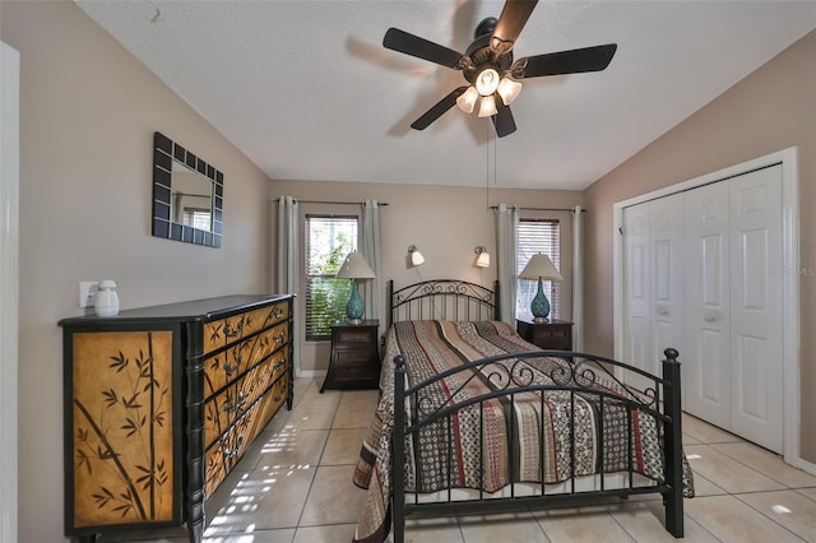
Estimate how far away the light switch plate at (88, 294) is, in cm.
145.1
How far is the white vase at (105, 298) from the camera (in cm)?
143.8
